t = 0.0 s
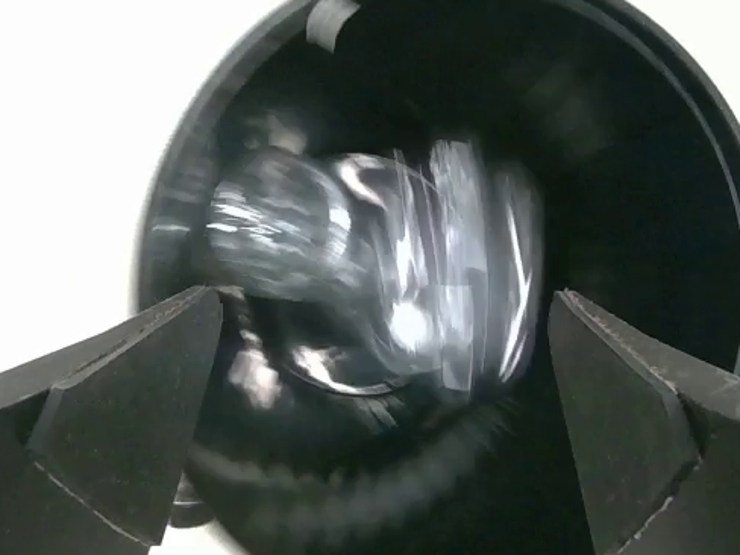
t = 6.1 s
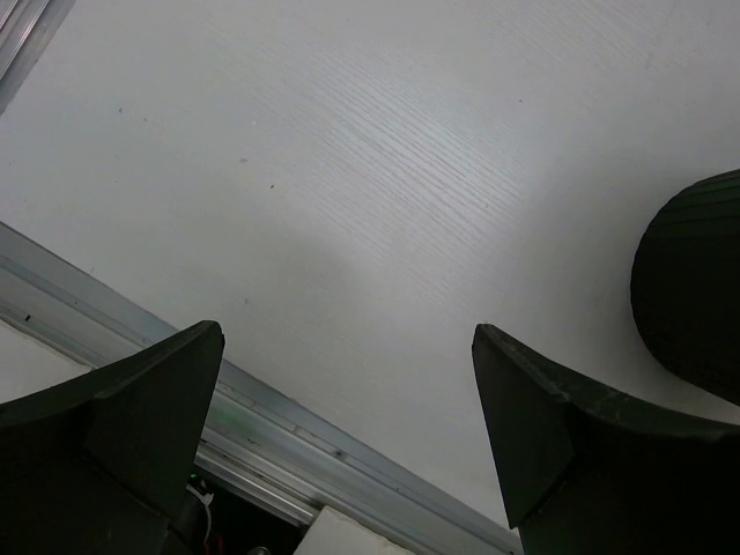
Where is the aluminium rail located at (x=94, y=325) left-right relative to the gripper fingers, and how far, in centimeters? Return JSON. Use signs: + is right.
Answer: {"right_cm": -19.5}
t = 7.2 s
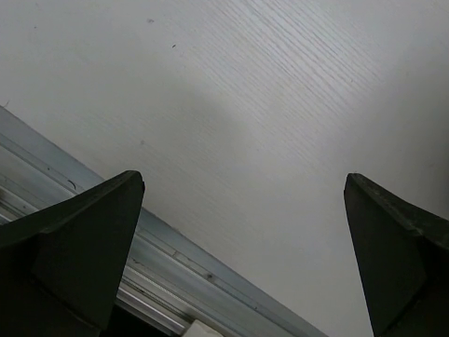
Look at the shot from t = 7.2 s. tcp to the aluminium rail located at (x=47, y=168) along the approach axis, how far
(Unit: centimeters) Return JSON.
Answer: {"estimate_cm": 9.7}
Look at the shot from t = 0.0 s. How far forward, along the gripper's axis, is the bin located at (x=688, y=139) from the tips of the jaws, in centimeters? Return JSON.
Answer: {"estimate_cm": 10.5}
